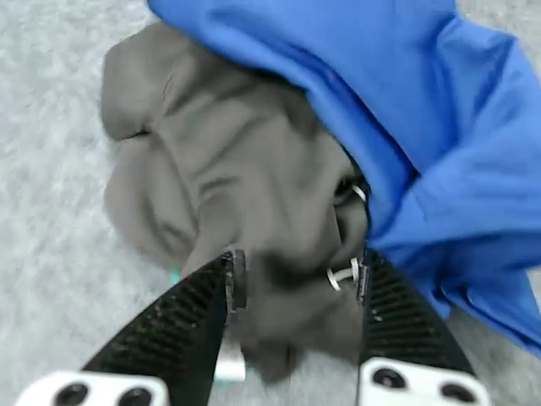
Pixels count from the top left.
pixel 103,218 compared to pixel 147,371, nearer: Pixel 147,371
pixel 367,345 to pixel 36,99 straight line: 21 cm
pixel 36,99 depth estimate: 21 cm
